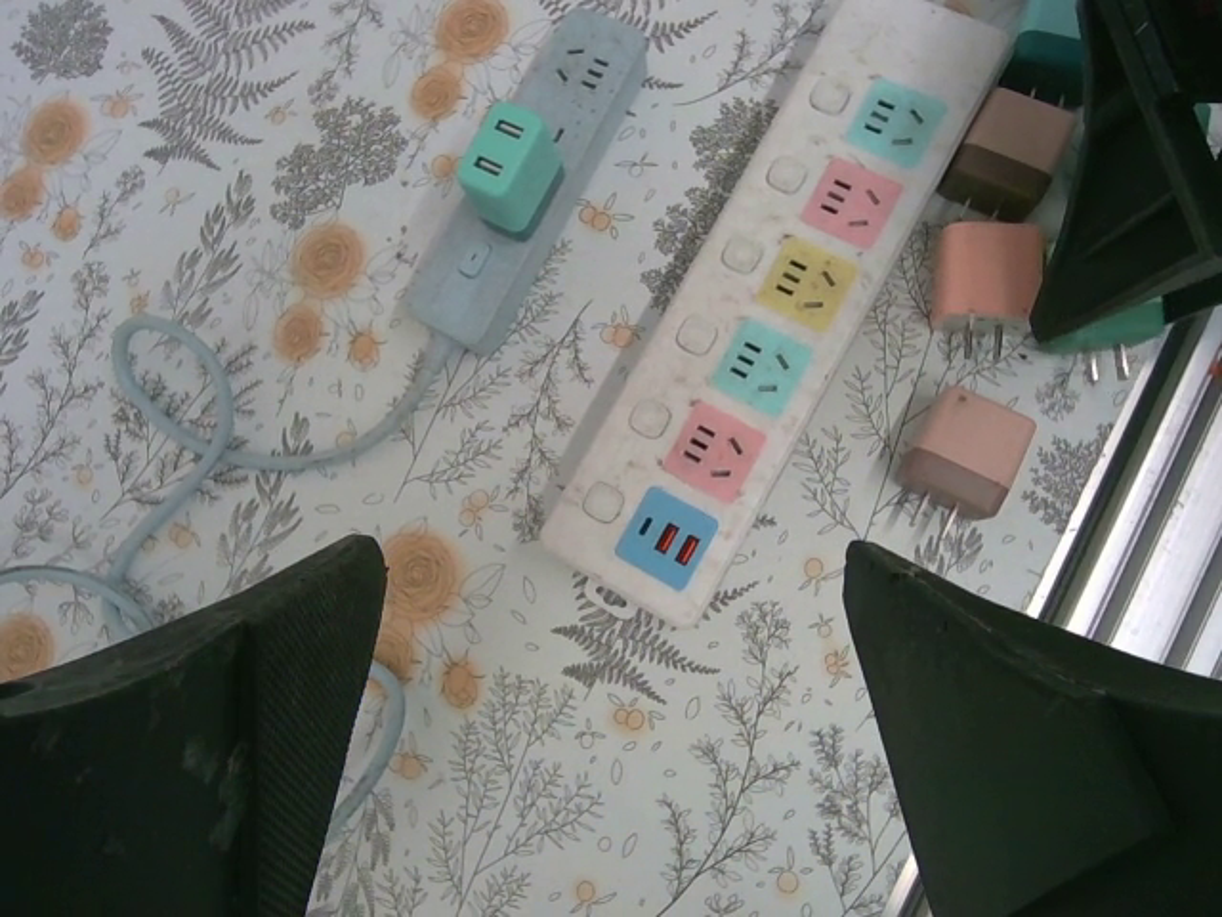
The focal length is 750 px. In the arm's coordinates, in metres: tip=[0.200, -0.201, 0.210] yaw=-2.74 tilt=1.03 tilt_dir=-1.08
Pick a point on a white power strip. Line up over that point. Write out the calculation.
White power strip: at (659, 505)
Spot straight below the gripper: (676, 565)
Error right in the picture ≈ -0.007 m
Error up in the picture ≈ 0.026 m
Picture right, in the arm's axes = (cos(yaw), sin(yaw)) = (cos(-2.74), sin(-2.74)) = (-0.920, -0.391)
Picture up, in the arm's axes = (-sin(yaw), cos(yaw)) = (0.391, -0.920)
Move = error right × picture right + error up × picture up = -0.007 × (-0.920, -0.391) + 0.026 × (0.391, -0.920) = (0.017, -0.021) m
New position = tip + move = (0.200, -0.201) + (0.017, -0.021) = (0.217, -0.222) m
Length of the move = √(0.017² + (-0.021)²) = 0.027 m
Lined up to begin with (within 0.02 m)? 0.027 ≥ 0.02, so no
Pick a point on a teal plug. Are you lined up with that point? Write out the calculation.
Teal plug: at (510, 170)
Spot straight below the gripper: (676, 565)
Error right in the picture ≈ -0.061 m
Error up in the picture ≈ 0.160 m
Picture right, in the arm's axes = (cos(yaw), sin(yaw)) = (cos(-2.74), sin(-2.74)) = (-0.920, -0.391)
Picture up, in the arm's axes = (-sin(yaw), cos(yaw)) = (0.391, -0.920)
Move = error right × picture right + error up × picture up = -0.061 × (-0.920, -0.391) + 0.160 × (0.391, -0.920) = (0.119, -0.123) m
New position = tip + move = (0.200, -0.201) + (0.119, -0.123) = (0.319, -0.324) m
Length of the move = √(0.119² + (-0.123)²) = 0.171 m
Lined up (within 0.02 m)? 0.171 ≥ 0.02, so no
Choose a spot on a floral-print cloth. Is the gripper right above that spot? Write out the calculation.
Floral-print cloth: at (226, 167)
Spot straight below the gripper: (676, 565)
Error right in the picture ≈ -0.247 m
Error up in the picture ≈ 0.219 m
Picture right, in the arm's axes = (cos(yaw), sin(yaw)) = (cos(-2.74), sin(-2.74)) = (-0.920, -0.391)
Picture up, in the arm's axes = (-sin(yaw), cos(yaw)) = (0.391, -0.920)
Move = error right × picture right + error up × picture up = -0.247 × (-0.920, -0.391) + 0.219 × (0.391, -0.920) = (0.313, -0.105) m
New position = tip + move = (0.200, -0.201) + (0.313, -0.105) = (0.513, -0.306) m
Length of the move = √(0.313² + (-0.105)²) = 0.330 m
Lined up (within 0.02 m)? 0.330 ≥ 0.02, so no
